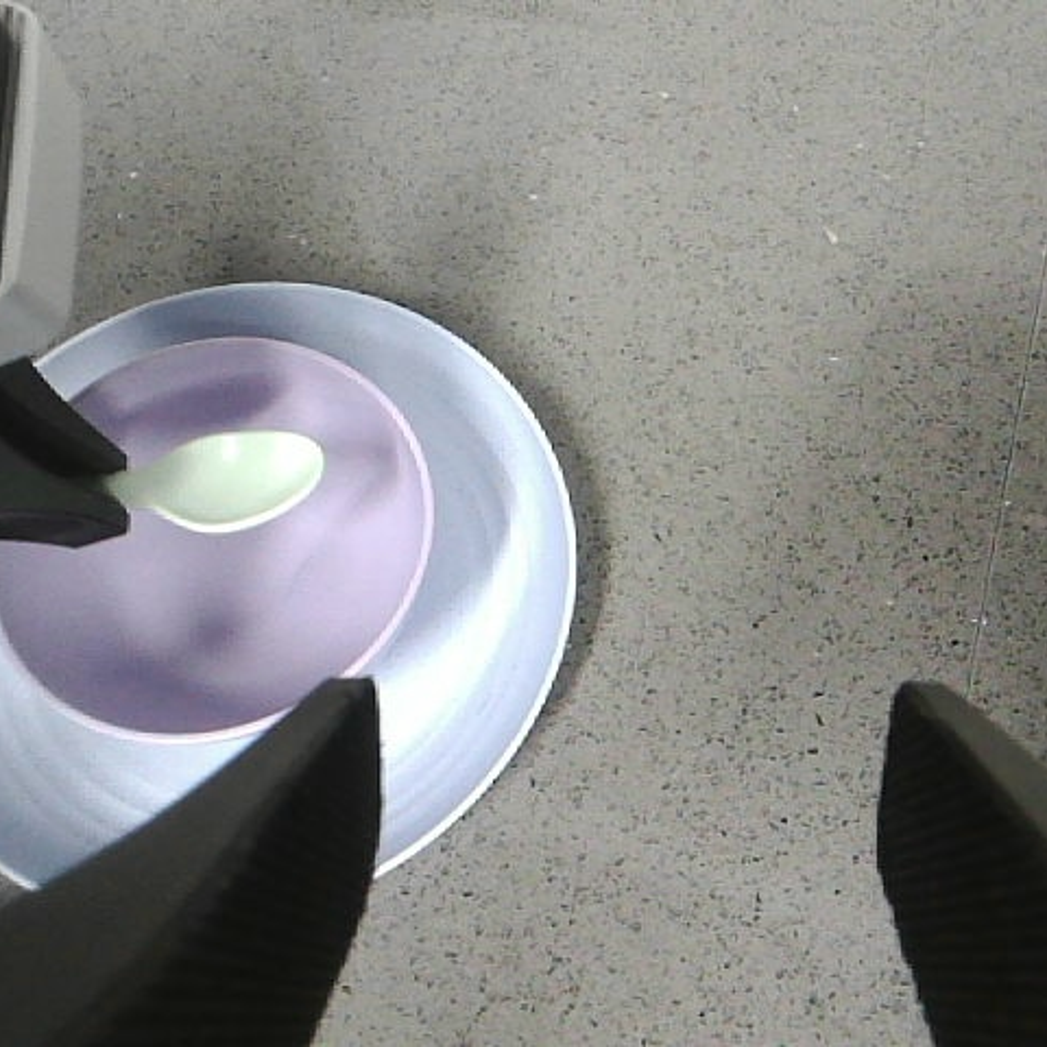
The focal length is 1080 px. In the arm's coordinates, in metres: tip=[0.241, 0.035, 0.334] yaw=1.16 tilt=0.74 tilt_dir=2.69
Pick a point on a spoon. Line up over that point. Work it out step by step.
Spoon: pixel (227, 480)
Where the gripper would land: (593, 855)
Offset right in the picture ≈ -0.119 m
Offset up in the picture ≈ 0.108 m
Picture right, in the arm's axes = (cos(yaw), sin(yaw)) = (cos(1.16), sin(1.16)) = (0.399, 0.917)
Picture up, in the arm's axes = (-sin(yaw), cos(yaw)) = (-0.917, 0.399)
Move = offset right * picture right + offset up * picture up = -0.119 * (0.399, 0.917) + 0.108 * (-0.917, 0.399) = (-0.147, -0.066) m
Target = tip + move = (0.241, 0.035) + (-0.147, -0.066) = (0.094, -0.031) m
Distance to move = sqrt((-0.147)^2 + (-0.066)^2) = 0.161 m
Lined up before moving (within 0.02 m)? 0.161 >= 0.02, so no
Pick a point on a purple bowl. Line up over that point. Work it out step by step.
Purple bowl: pixel (164, 631)
Where the gripper would land: (593, 855)
Offset right in the picture ≈ -0.149 m
Offset up in the picture ≈ 0.071 m
Picture right, in the arm's axes = (cos(yaw), sin(yaw)) = (cos(1.16), sin(1.16)) = (0.399, 0.917)
Picture up, in the arm's axes = (-sin(yaw), cos(yaw)) = (-0.917, 0.399)
Move = offset right * picture right + offset up * picture up = -0.149 * (0.399, 0.917) + 0.071 * (-0.917, 0.399) = (-0.125, -0.108) m
Target = tip + move = (0.241, 0.035) + (-0.125, -0.108) = (0.116, -0.073) m
Distance to move = sqrt((-0.125)^2 + (-0.108)^2) = 0.165 m
Lined up before moving (within 0.02 m)? 0.165 >= 0.02, so no
